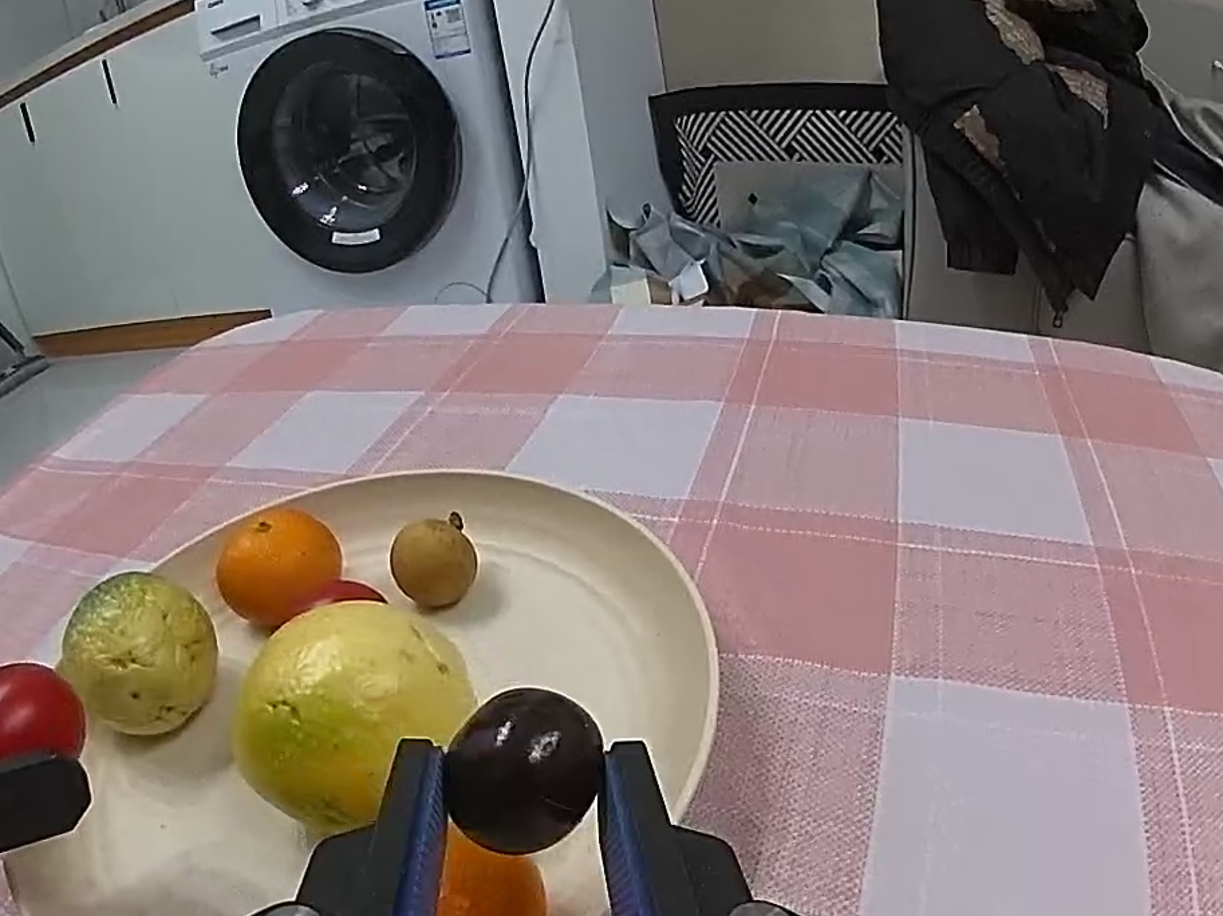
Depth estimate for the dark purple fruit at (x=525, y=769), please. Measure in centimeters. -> 11.2 cm.
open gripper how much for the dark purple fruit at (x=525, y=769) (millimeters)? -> 26 mm.
